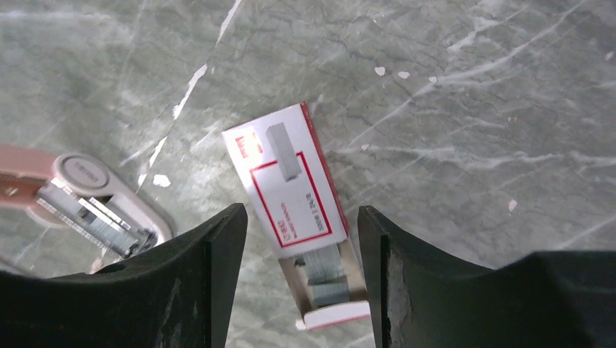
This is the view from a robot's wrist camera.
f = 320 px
Identify the one closer to the camera: the box near (286, 185) or point (302, 291). The box near (286, 185).
So how far away from us is the pink stapler near (87, 206) in this picture in centimeters? Roughly 15.0 centimeters.
How much is the distance from the box near (286, 185) to the pink stapler near (87, 206) in centimeters? Roughly 9.7 centimeters.
